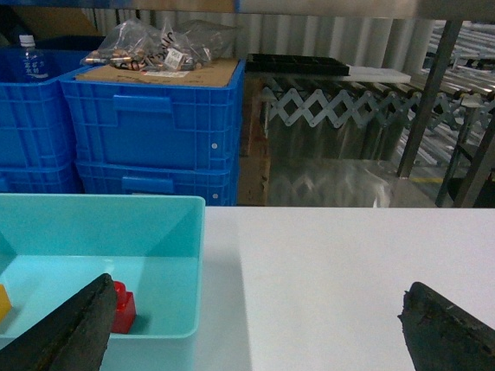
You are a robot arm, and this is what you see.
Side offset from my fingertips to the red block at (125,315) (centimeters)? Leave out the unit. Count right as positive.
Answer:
-11.9
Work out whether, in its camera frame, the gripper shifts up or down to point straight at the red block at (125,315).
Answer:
down
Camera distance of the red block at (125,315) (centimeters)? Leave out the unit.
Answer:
38.2
